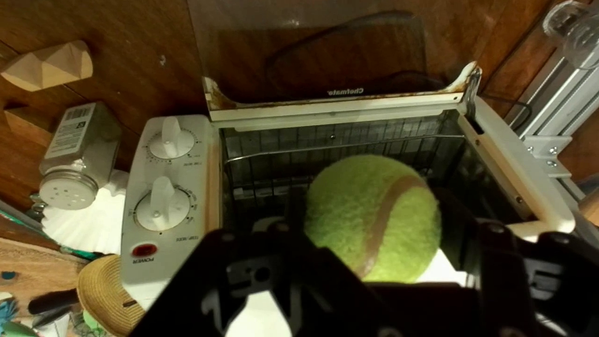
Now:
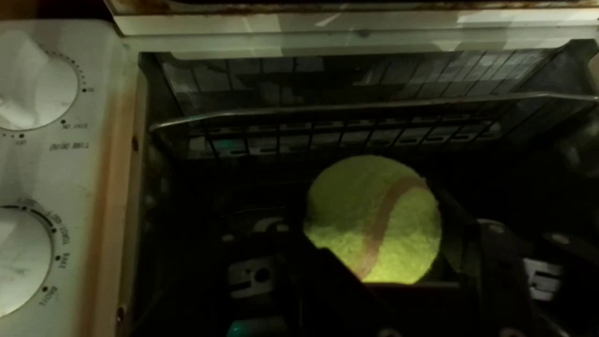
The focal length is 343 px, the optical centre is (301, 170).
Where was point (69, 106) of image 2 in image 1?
[191, 148]
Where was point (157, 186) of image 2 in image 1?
[226, 195]
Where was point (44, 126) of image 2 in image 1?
[180, 156]
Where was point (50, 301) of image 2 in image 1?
[190, 223]
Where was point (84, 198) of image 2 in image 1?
[201, 184]
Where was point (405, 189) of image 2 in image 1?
moved
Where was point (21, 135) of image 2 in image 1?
[170, 161]
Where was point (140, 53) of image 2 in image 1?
[219, 129]
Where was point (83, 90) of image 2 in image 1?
[196, 142]
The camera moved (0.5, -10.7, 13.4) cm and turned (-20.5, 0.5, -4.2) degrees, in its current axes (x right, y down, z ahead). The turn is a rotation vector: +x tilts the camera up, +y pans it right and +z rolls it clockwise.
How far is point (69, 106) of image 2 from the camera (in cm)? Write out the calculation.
Same point in image 1: (191, 148)
Lens distortion: small
With the camera's turn undone = (191, 148) rotated by (20.5, -0.5, 4.2) degrees = (184, 6)
Parallax in x = 184 - 69 = 115 px
Pixels from centre = 184 - 301 = -117 px
Depth = (focal length × move right - pixels from centre × move ahead) / parallax = (343 × 0.5 - (-117) × 13.4) / 115 = (171.5 - (-1567.8)) / 115 = 1739.3 / 115 = 15.1 cm
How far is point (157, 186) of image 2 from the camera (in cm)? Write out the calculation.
Same point in image 1: (226, 195)
Lens distortion: small
With the camera's turn undone = (226, 195) rotated by (20.5, -0.5, 4.2) degrees = (223, 63)
Parallax in y = 63 - 186 = -123 px
Pixels from centre = 63 - 170 = -107 px
Depth = (focal length × move down - pixels from centre × move ahead) / parallax = (343 × (-10.7) - (-107) × 13.4) / (-123) = (-3670.1 - (-1433.8)) / (-123) = -2236.3 / (-123) = 18.2 cm
